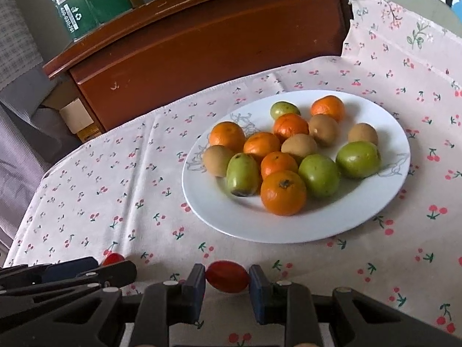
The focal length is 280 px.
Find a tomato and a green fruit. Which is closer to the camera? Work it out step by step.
Tomato: pixel (228, 277), depth ≈ 13.5 cm
Green fruit: pixel (359, 158), depth ≈ 17.4 cm
Compare the depths: 13.5 < 17.4
Answer: tomato
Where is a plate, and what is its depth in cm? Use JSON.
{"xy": [244, 218], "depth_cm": 19.4}
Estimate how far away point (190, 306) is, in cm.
9.4
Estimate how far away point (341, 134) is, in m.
0.225
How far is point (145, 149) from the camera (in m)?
0.339
